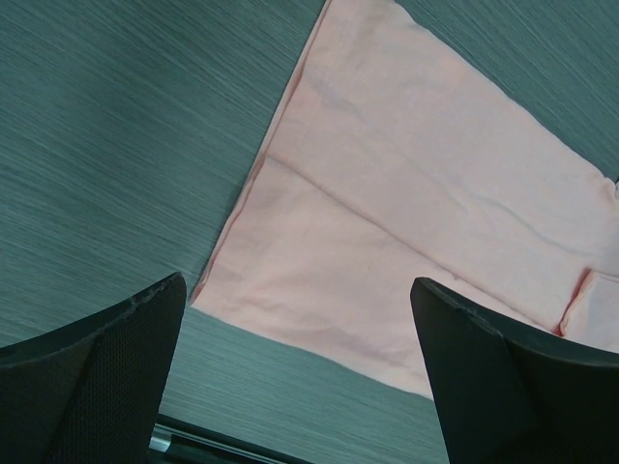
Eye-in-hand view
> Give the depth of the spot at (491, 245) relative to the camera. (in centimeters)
40.1 centimeters
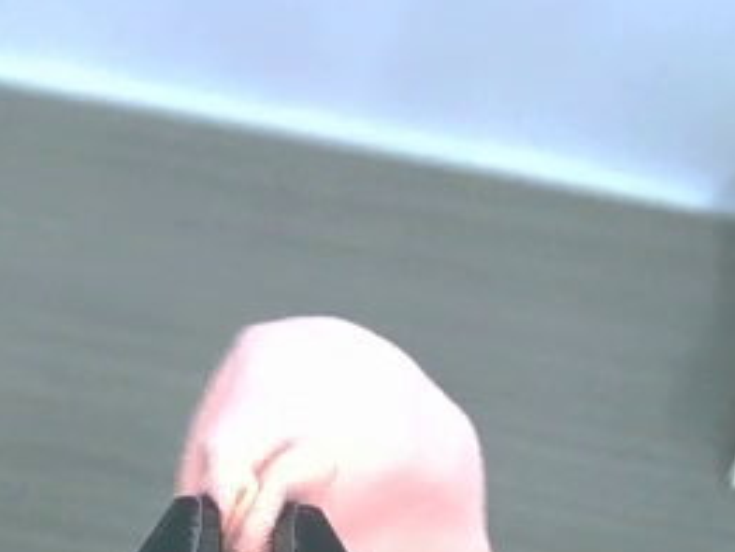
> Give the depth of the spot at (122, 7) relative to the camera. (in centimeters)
72.6 centimeters
